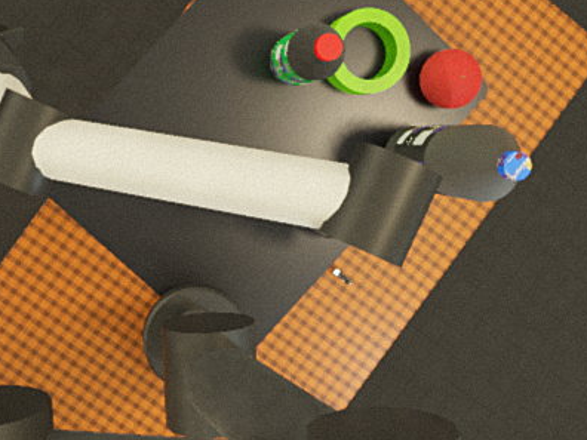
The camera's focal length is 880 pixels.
Operator: is the surface at [85, 61] nearer to camera compared to the bottle at pixel [466, 157]
Robot: nope
Operator: Tell me the distance from the viewpoint to the surface at [186, 305]. Answer in a sentence.
Robot: In camera coordinates, the surface at [186, 305] has a depth of 116.2 centimetres.
Operator: which of the surface at [54, 117] and the surface at [466, 95] does the camera see from farther away
Answer in a sentence.
Robot: Of the surface at [54, 117] and the surface at [466, 95], the one with the larger depth is the surface at [466, 95].
Operator: Order the surface at [566, 126] and the surface at [24, 380] by distance to the camera: which is closest? Answer in a sentence.
Robot: Measured from the camera, the closer of the surface at [566, 126] and the surface at [24, 380] is the surface at [24, 380].
Operator: How far are the bottle at pixel [466, 157] and the surface at [24, 380] from each other? Answer in a sentence.
Robot: Between the bottle at pixel [466, 157] and the surface at [24, 380], the distance is 64.6 centimetres.
Operator: How much distance separates the camera from the surface at [165, 295]? Answer in a sentence.
Robot: The camera's distance to the surface at [165, 295] comes out to 117.2 centimetres.
Operator: Estimate the distance that separates the surface at [54, 117] and the surface at [85, 61]. Answer in a sentence.
Robot: The surface at [85, 61] lies at a distance from the surface at [54, 117] of about 117.5 centimetres.
